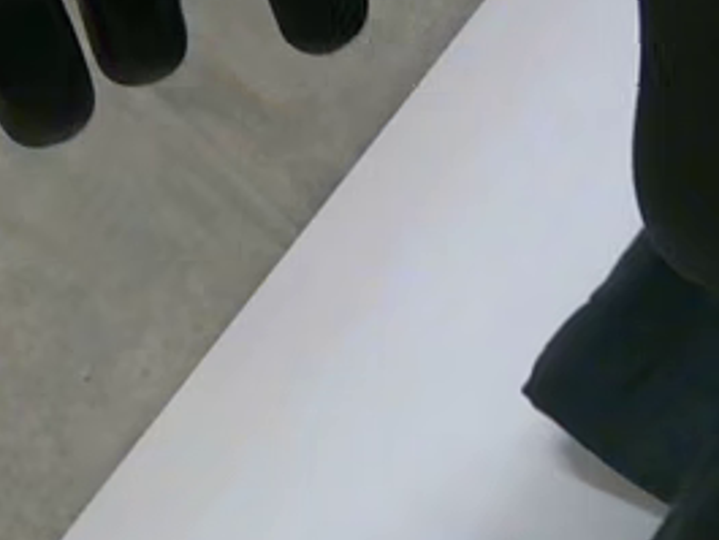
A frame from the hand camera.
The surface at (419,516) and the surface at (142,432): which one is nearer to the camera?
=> surface at (419,516)
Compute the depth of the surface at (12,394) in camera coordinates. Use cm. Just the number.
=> 63.7
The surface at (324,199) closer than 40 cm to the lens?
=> no
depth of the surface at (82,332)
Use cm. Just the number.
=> 65.3
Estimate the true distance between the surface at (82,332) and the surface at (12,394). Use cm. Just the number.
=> 5.7
